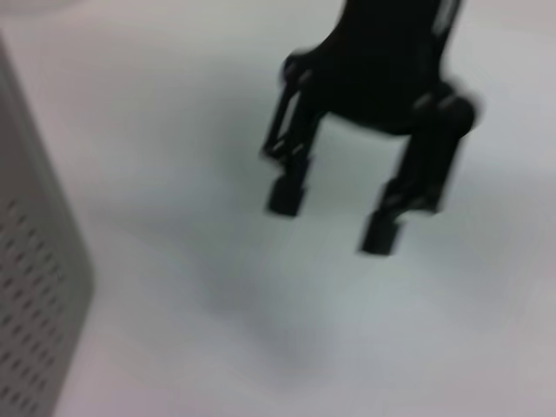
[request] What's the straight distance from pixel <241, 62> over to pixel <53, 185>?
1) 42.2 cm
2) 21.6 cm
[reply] 2)
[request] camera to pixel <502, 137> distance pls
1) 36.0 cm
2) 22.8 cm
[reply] 1)
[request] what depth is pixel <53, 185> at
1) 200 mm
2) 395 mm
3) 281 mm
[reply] 1)
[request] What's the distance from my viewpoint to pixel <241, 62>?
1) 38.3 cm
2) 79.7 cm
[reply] 1)
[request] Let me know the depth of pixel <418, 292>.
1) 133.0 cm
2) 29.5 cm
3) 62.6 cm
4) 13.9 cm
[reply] 2)
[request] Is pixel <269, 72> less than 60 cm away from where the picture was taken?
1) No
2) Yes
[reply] 2)
